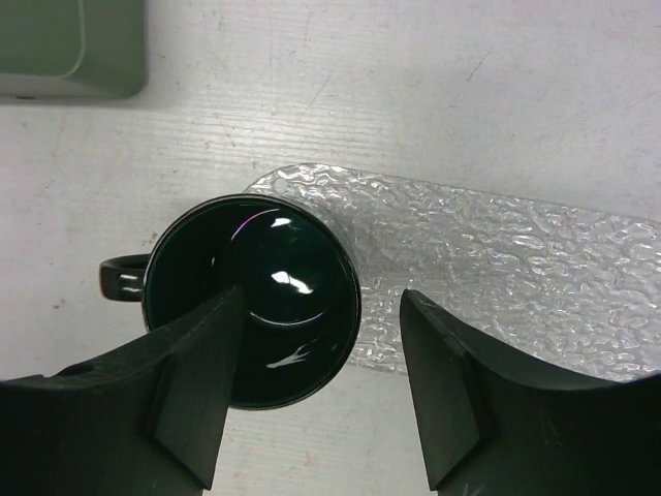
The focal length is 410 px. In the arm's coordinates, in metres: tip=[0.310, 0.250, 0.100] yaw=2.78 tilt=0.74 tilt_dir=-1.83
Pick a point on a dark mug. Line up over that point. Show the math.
Dark mug: pixel (262, 245)
Spot straight below the gripper: (335, 260)
Offset right in the picture ≈ -0.043 m
Offset up in the picture ≈ 0.007 m
Picture right, in the arm's axes = (cos(yaw), sin(yaw)) = (cos(2.78), sin(2.78)) = (-0.935, 0.354)
Picture up, in the arm's axes = (-sin(yaw), cos(yaw)) = (-0.354, -0.935)
Move = offset right · picture right + offset up · picture up = -0.043 · (-0.935, 0.354) + 0.007 · (-0.354, -0.935) = (0.038, -0.022) m
Goal = tip + move = (0.310, 0.250) + (0.038, -0.022) = (0.348, 0.228) m
Length of the move = √(0.038² + (-0.022)²) = 0.044 m
Lined up to begin with (within 0.02 m)? 0.044 ≥ 0.02, so no
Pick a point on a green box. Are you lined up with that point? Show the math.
Green box: pixel (63, 47)
Spot straight below the gripper: (335, 260)
Offset right in the picture ≈ -0.161 m
Offset up in the picture ≈ 0.121 m
Picture right, in the arm's axes = (cos(yaw), sin(yaw)) = (cos(2.78), sin(2.78)) = (-0.935, 0.354)
Picture up, in the arm's axes = (-sin(yaw), cos(yaw)) = (-0.354, -0.935)
Move = offset right · picture right + offset up · picture up = -0.161 · (-0.935, 0.354) + 0.121 · (-0.354, -0.935) = (0.108, -0.170) m
Goal = tip + move = (0.310, 0.250) + (0.108, -0.170) = (0.418, 0.080) m
Length of the move = √(0.108² + (-0.170)²) = 0.201 m
Lined up (within 0.02 m)? 0.201 ≥ 0.02, so no
